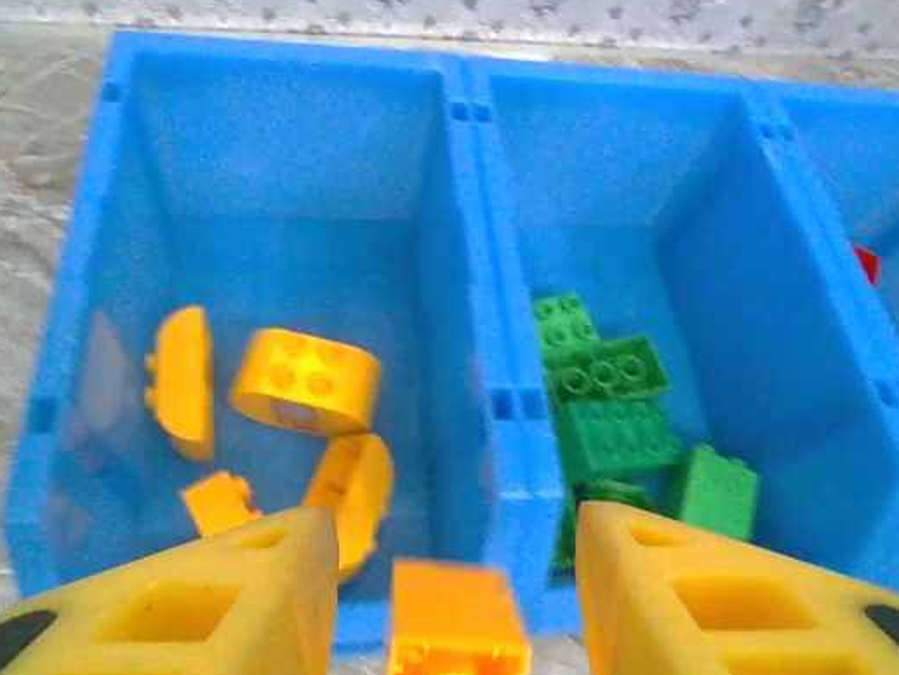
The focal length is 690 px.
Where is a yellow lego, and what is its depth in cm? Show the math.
Pixel: (303, 383)
Opposite edges: (240, 367), (375, 401)
Apparent size = √((375 − 240)² + (401 − 367)²) = 139 px
Actual size ≈ 6.1 cm
Depth = focal length × actual size / apparent size = 690 × 6.1 / 139 = 30.3 cm
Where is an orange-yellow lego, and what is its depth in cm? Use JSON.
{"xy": [353, 482], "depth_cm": 28.0}
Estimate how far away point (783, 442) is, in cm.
30.1
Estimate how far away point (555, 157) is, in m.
0.364
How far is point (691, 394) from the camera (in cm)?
36.9
